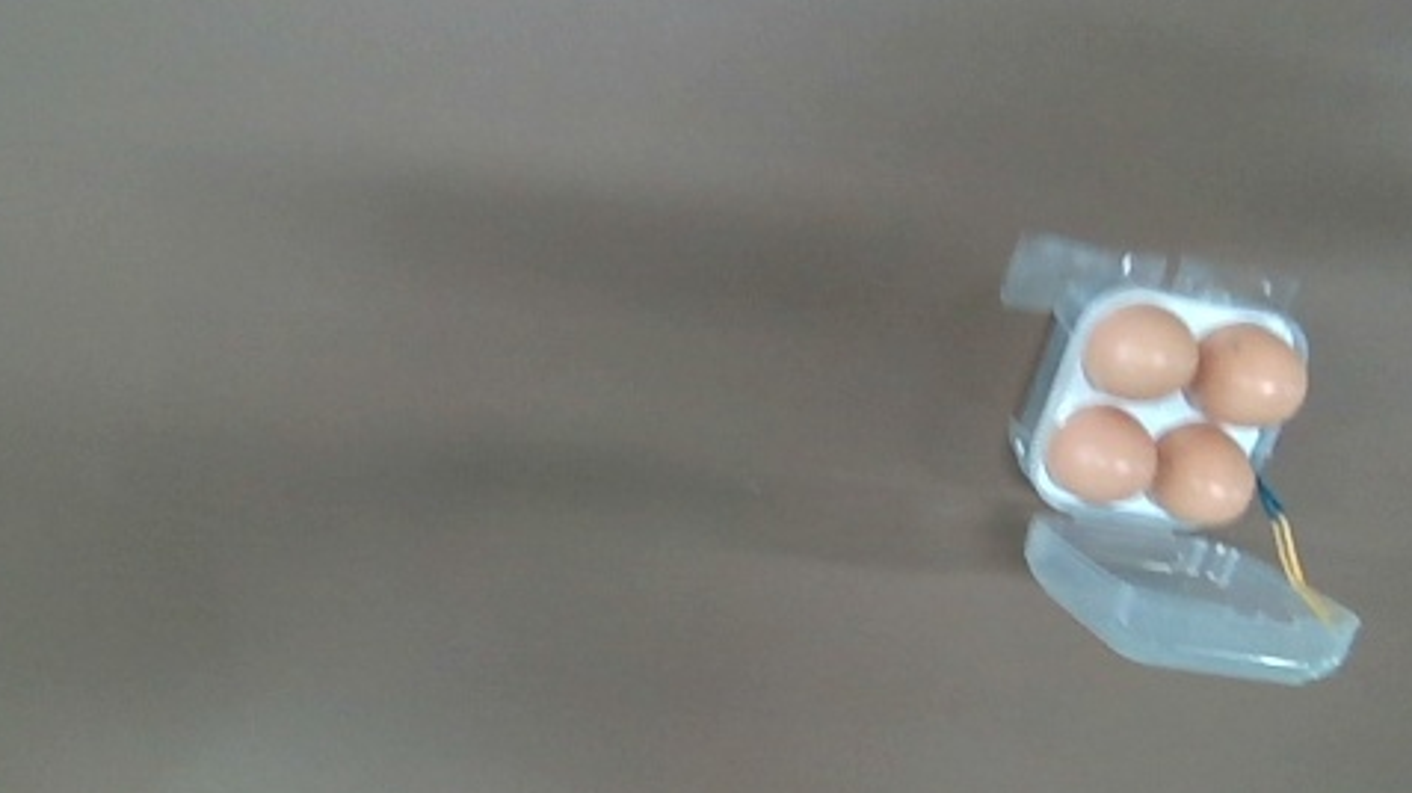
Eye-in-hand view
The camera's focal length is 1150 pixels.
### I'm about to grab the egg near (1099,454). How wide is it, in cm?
4.2 cm

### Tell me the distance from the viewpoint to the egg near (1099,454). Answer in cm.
47.9 cm

